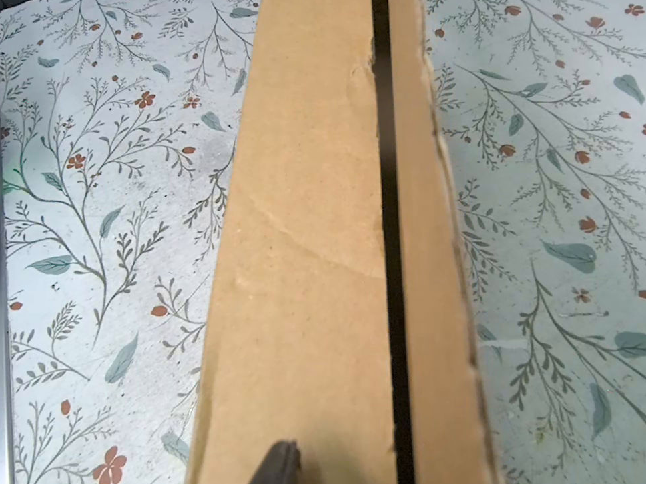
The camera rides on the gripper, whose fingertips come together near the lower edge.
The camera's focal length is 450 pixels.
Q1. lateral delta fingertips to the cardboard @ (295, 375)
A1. 0.017 m to the left.

